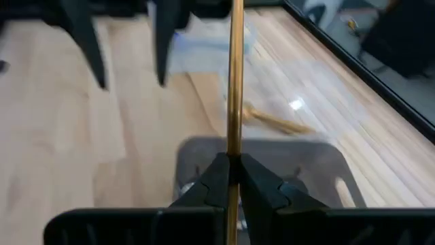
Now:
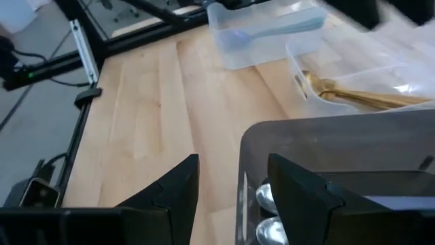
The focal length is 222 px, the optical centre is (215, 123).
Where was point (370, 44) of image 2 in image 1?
[279, 74]
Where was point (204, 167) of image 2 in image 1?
[134, 166]
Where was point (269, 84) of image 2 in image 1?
[199, 94]
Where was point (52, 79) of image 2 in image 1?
out of view
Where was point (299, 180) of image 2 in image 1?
on the gripper
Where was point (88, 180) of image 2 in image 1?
out of view
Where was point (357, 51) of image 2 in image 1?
[270, 78]
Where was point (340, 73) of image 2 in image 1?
[255, 94]
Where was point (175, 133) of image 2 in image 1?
[105, 129]
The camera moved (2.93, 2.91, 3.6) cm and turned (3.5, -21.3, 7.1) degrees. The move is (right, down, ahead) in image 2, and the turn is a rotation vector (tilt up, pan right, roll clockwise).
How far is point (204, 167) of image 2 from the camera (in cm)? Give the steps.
Same point in image 1: (134, 166)
Lens distortion: small
Without the rotation = (134, 166) rotated by (-3.5, 21.3, -7.1) degrees = (226, 182)
Disparity in x = 226 - 204 = 22 px
Pixels from centre = 226 - 215 = 11 px
Depth = (focal length × move right - pixels from centre × move ahead) / disparity = (222 × 2.93 - 11 × 3.6) / 22 = (650.46 - 39.6) / 22 = 610.86 / 22 = 27.8 cm
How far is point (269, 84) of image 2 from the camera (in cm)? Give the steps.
Same point in image 1: (199, 94)
Lens distortion: small
Without the rotation = (199, 94) rotated by (-3.5, 21.3, -7.1) degrees = (280, 104)
Disparity in y = 104 - 84 = 20 px
Pixels from centre = 104 - 123 = -19 px
Depth = (focal length × move down - pixels from centre × move ahead) / disparity = (222 × 2.91 - (-19) × 3.6) / 20 = (646.02 - (-68.4)) / 20 = 714.42 / 20 = 35.7 cm
